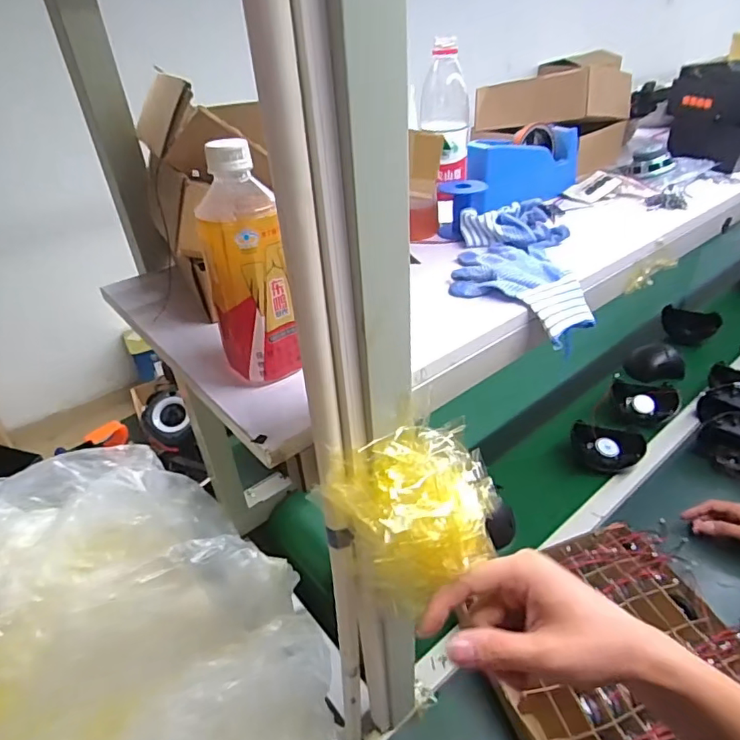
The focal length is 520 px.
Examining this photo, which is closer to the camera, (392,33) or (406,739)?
(392,33)

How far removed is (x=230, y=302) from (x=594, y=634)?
324mm

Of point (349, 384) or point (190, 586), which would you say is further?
point (190, 586)

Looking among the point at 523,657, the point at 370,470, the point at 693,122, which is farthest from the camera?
the point at 693,122

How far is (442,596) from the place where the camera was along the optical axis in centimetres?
31.6

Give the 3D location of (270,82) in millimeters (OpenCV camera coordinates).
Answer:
(-45, -130, 235)

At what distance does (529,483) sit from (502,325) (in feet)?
1.915

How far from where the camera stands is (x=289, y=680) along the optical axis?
0.612 m

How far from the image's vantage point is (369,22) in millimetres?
233

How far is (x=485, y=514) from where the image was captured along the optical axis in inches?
13.59

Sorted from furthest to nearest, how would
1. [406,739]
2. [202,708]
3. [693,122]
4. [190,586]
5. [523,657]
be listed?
[693,122] > [190,586] > [406,739] > [202,708] > [523,657]

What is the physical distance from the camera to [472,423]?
1157 mm

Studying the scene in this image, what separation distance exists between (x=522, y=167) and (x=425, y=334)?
39.2cm

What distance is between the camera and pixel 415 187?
1.952ft

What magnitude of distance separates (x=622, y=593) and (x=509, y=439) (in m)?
0.352

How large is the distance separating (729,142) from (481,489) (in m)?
0.802

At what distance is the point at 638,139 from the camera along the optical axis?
1109 millimetres

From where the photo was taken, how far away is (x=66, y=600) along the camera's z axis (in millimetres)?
685

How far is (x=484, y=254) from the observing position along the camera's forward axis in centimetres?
62.3

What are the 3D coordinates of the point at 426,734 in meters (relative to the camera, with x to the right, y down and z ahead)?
(0.073, 0.468, 0.668)

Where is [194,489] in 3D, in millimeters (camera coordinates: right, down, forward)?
(-304, 207, 902)

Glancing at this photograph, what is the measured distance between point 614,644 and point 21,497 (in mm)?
909
